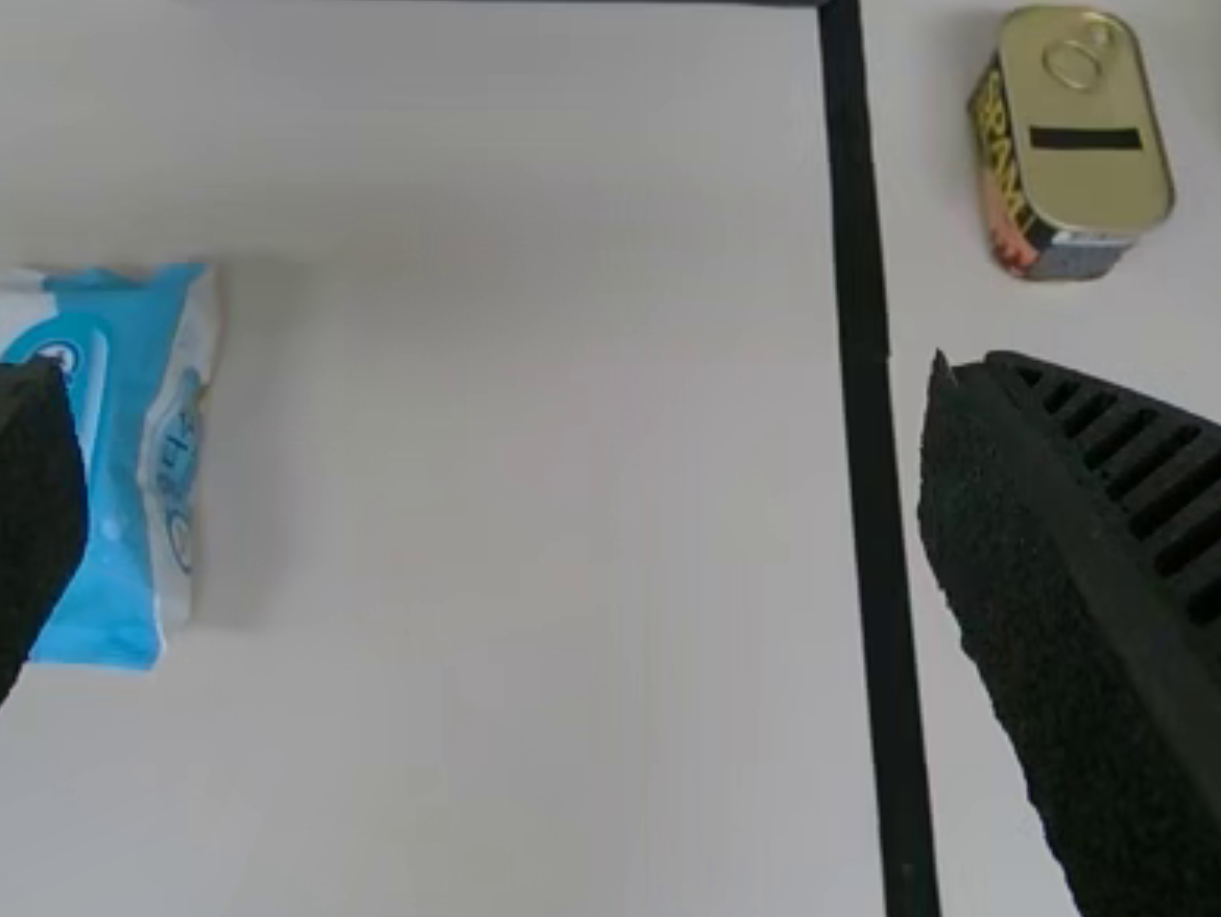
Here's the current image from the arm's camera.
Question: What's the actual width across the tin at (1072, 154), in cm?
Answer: 6.5 cm

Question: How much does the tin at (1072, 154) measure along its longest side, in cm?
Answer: 10.9 cm

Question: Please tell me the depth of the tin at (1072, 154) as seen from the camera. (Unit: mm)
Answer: 461 mm

